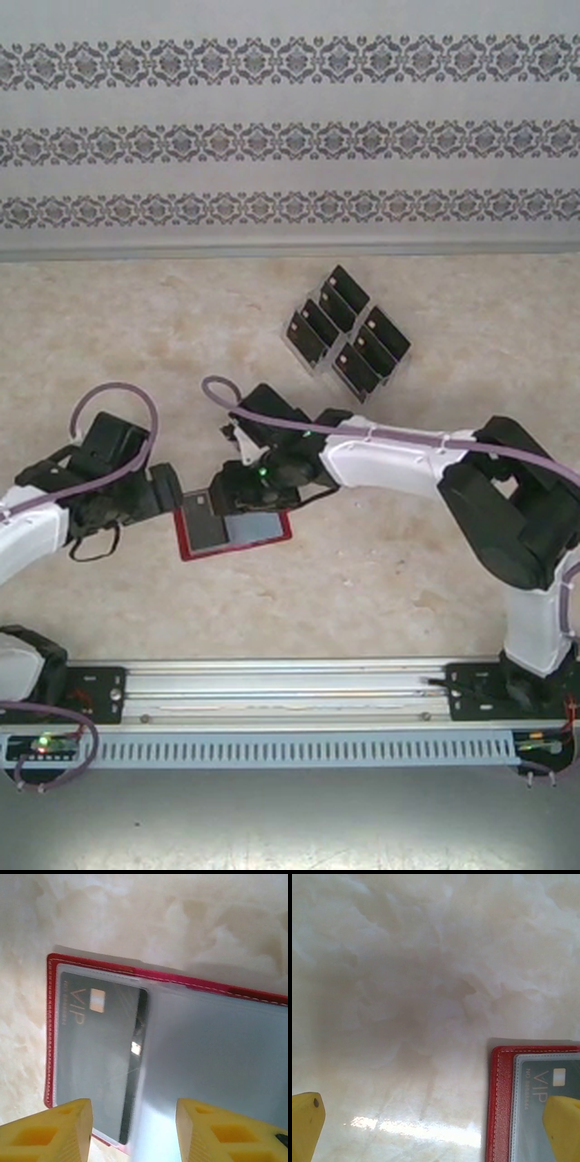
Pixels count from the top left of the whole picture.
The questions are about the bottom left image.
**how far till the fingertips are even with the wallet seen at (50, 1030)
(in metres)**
Approximately 0.066 metres

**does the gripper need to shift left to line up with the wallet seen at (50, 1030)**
Yes

